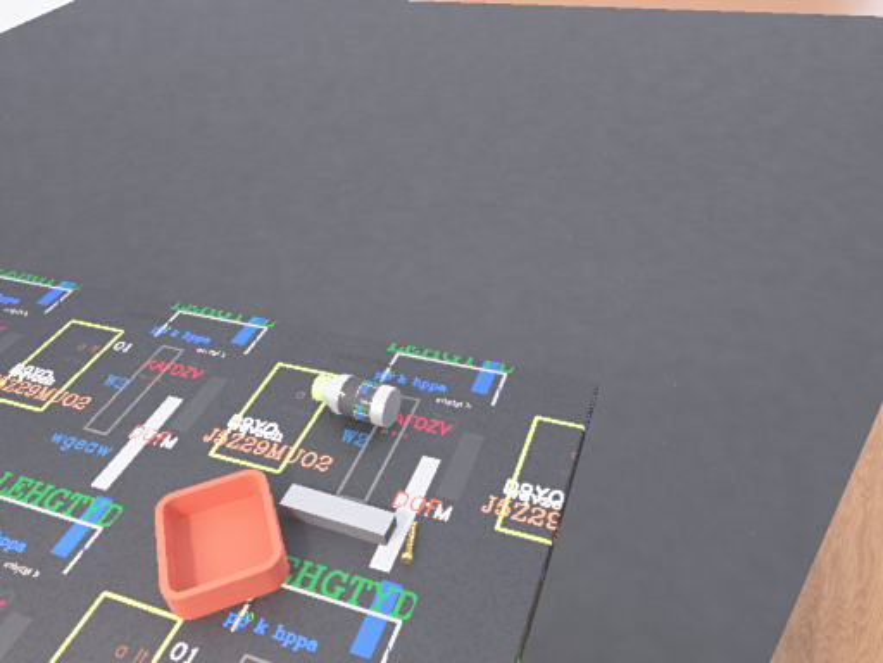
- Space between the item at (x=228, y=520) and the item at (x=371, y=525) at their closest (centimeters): 0.7 cm
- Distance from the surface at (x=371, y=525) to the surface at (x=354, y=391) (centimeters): 17.0 cm
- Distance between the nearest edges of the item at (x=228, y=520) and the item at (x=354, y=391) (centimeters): 11.8 cm
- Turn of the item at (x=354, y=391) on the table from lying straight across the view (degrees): 25°
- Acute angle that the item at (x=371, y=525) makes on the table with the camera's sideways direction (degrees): 22°
